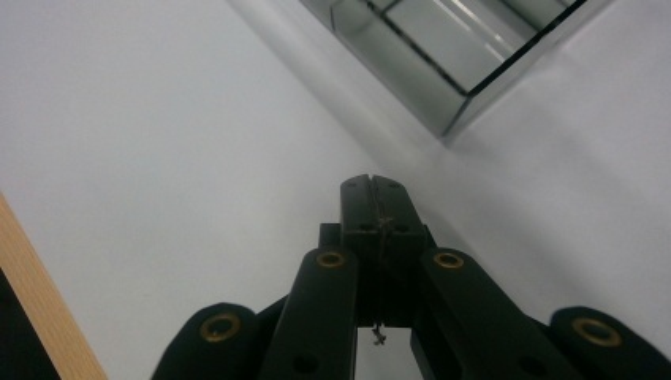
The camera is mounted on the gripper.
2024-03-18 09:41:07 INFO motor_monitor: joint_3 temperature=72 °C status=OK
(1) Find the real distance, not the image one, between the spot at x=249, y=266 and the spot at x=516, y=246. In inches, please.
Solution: 4.0 in.
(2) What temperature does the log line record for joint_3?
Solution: 72 °C
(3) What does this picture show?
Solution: A black robotic gripper points over a white surface towards a clear, glass-like container, with a wooden edge at the lower left.
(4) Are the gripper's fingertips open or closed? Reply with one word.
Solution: Closed
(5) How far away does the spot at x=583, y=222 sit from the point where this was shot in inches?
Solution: 5.1 in.
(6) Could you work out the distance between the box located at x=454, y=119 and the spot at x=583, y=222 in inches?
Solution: 2.5 in.
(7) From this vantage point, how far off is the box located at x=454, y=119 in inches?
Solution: 4.8 in.
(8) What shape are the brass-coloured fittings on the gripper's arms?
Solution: They are round rings.
